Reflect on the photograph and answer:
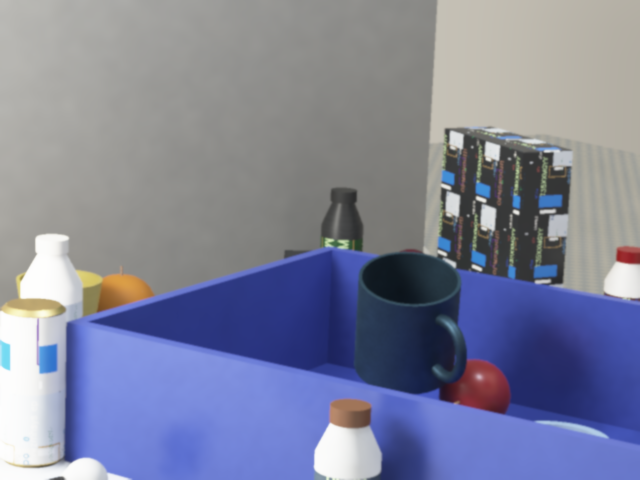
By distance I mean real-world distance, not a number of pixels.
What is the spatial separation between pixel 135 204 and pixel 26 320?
0.544 meters

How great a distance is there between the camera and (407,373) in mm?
1584

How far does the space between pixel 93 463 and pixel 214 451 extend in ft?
0.311

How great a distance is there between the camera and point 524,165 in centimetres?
189.3

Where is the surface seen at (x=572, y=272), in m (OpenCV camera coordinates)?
(0.740, 0.095, 5.350)

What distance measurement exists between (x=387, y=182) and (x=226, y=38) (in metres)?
0.305

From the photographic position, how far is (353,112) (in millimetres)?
2169

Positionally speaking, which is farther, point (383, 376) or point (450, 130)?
point (450, 130)

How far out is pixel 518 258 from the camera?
6.279ft

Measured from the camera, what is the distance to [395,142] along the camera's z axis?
2.218 meters

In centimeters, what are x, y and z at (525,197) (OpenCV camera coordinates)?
(21.4, -4.4, 190.2)

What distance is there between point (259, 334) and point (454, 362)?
20.6cm

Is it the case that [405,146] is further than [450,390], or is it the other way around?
[405,146]

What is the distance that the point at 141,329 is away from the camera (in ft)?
5.148

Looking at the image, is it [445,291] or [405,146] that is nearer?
[445,291]

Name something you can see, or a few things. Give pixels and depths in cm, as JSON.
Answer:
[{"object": "can", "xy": [32, 382], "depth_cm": 148.4}, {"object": "box", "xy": [504, 205], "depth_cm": 192.7}]

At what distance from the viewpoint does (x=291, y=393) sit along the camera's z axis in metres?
1.387

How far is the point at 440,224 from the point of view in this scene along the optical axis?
205.1 centimetres
